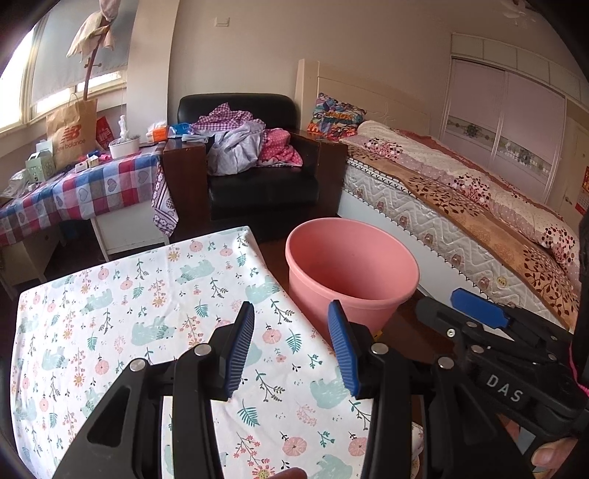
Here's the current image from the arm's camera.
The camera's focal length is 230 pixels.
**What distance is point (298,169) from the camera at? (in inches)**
47.2

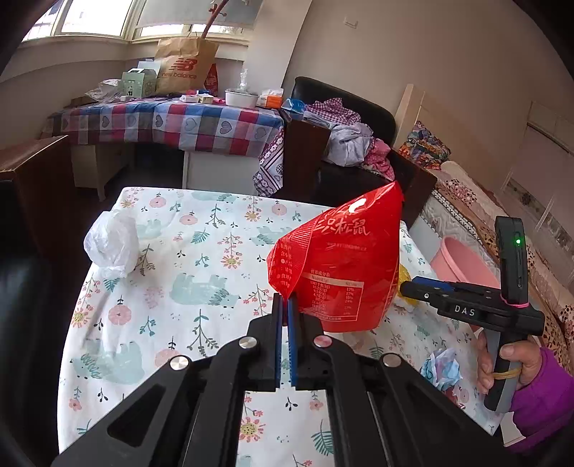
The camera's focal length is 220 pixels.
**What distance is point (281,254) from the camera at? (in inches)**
4.7

